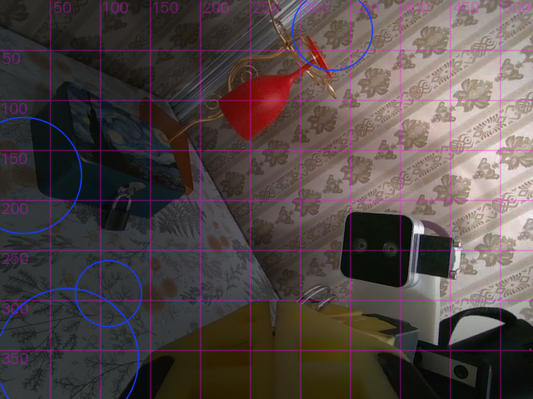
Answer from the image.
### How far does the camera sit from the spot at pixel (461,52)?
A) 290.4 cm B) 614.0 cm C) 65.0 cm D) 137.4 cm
C) 65.0 cm

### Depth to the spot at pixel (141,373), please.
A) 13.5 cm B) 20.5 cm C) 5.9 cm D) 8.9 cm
C) 5.9 cm

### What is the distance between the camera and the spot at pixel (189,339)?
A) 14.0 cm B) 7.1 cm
B) 7.1 cm

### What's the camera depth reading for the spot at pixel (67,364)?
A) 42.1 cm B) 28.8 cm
B) 28.8 cm

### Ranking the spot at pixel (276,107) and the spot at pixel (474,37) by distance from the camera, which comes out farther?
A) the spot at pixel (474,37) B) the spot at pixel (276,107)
A) the spot at pixel (474,37)

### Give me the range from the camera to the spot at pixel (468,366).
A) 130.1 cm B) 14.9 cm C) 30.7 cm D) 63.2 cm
B) 14.9 cm

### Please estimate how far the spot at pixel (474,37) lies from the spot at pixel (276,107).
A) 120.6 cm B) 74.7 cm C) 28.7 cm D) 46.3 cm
D) 46.3 cm

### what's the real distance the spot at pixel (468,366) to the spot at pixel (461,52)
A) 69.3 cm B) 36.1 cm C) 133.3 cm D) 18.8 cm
A) 69.3 cm

